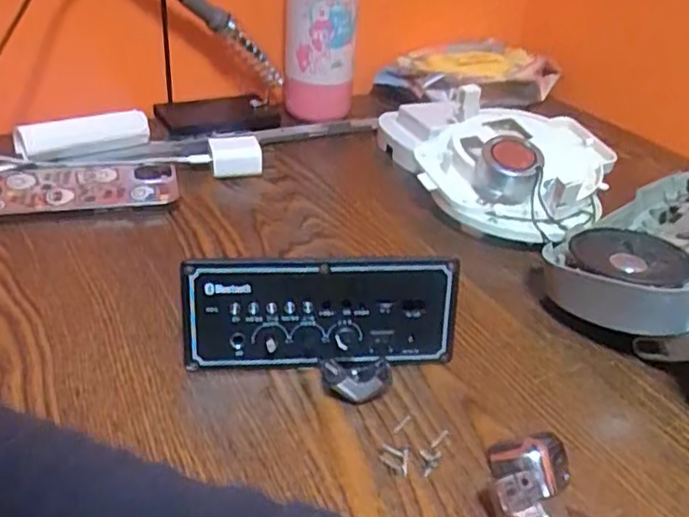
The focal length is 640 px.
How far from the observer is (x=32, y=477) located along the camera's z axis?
230 millimetres

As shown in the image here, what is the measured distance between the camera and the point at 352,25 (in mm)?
572

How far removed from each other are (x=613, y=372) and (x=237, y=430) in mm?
218

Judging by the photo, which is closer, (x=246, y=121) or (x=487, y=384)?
(x=487, y=384)

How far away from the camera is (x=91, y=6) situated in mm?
472

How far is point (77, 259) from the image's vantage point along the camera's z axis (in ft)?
1.458

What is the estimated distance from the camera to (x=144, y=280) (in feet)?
1.389

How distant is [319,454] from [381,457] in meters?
0.031

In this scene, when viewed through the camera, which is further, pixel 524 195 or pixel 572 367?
pixel 524 195

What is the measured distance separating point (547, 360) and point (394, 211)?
0.196 meters

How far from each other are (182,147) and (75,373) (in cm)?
26.2

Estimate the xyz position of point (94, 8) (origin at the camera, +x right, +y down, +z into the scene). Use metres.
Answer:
(-0.188, -0.188, 0.479)

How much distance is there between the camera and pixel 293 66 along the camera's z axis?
0.613 meters

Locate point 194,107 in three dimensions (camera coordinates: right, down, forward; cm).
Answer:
(-15.2, -15.3, 64.6)

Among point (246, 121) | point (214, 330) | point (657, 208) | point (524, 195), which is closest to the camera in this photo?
point (214, 330)

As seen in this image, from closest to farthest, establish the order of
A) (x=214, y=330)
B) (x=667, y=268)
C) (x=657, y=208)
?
(x=214, y=330) < (x=667, y=268) < (x=657, y=208)

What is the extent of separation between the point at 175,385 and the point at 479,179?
270 millimetres

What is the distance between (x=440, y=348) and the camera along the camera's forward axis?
1.194ft

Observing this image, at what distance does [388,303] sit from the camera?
352 millimetres

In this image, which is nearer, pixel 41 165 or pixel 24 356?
pixel 24 356

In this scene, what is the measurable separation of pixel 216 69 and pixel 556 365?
43.6 centimetres

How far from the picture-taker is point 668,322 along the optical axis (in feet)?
1.158

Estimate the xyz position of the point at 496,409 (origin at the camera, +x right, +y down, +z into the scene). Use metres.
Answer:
(0.083, 0.082, 0.347)
